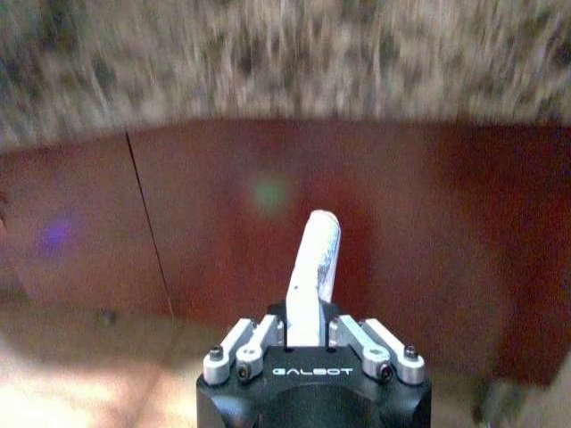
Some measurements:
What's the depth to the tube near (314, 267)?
Around 22.7 cm.

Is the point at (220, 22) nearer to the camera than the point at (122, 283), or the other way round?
The point at (220, 22).

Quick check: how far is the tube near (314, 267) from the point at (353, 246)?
Around 26.8 cm.

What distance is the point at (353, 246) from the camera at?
Around 48.1 cm.

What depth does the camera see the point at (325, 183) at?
Around 44.7 cm.

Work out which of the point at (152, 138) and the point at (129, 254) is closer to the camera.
The point at (152, 138).

